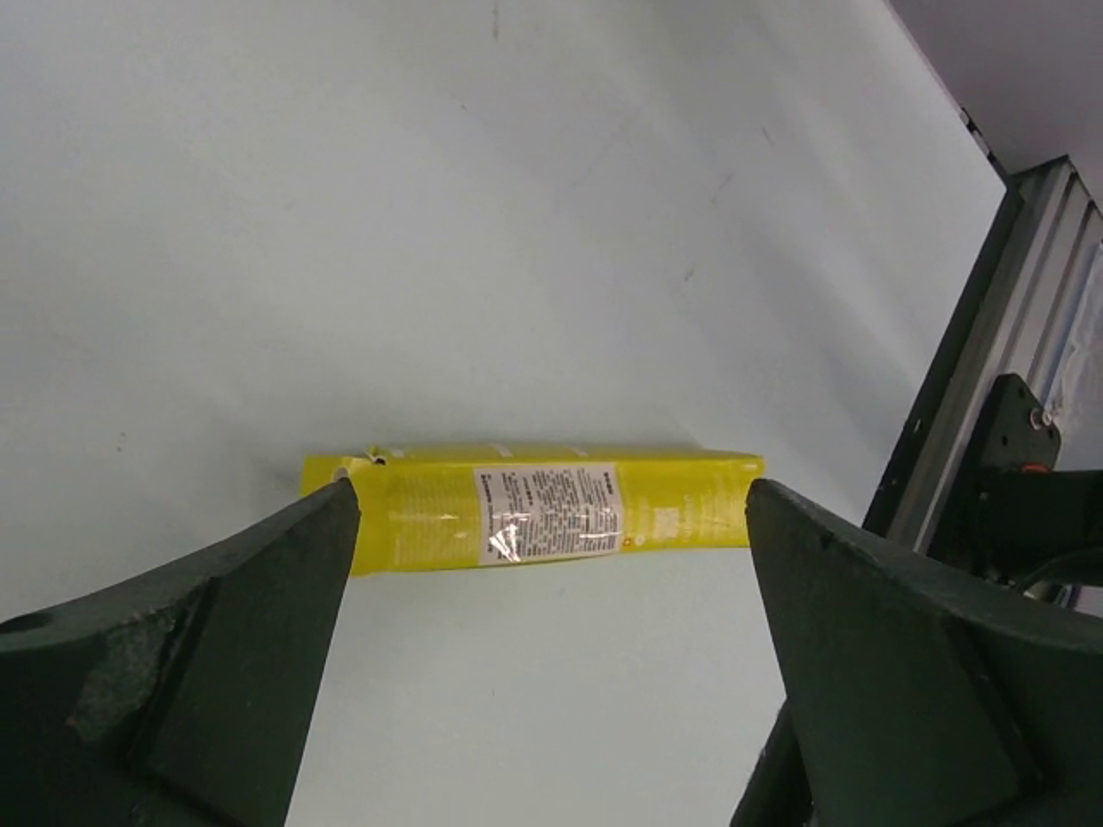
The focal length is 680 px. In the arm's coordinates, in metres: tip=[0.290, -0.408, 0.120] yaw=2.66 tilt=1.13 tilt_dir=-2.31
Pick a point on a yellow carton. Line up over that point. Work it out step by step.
Yellow carton: pixel (442, 507)
Going straight down, the gripper lands at: (444, 512)
Offset right in the picture ≈ 0.000 m
Offset up in the picture ≈ 0.001 m
Picture right, in the arm's axes = (cos(yaw), sin(yaw)) = (cos(2.66), sin(2.66)) = (-0.886, 0.463)
Picture up, in the arm's axes = (-sin(yaw), cos(yaw)) = (-0.463, -0.886)
Move = offset right × picture right + offset up × picture up = 0.000 × (-0.886, 0.463) + 0.001 × (-0.463, -0.886) = (0.000, -0.001) m
New position = tip + move = (0.290, -0.408) + (0.000, -0.001) = (0.290, -0.409) m
Distance to move = √(0.000² + (-0.001)²) = 0.001 m
Lined up already (within 0.02 m)? 0.001 < 0.02, so yes
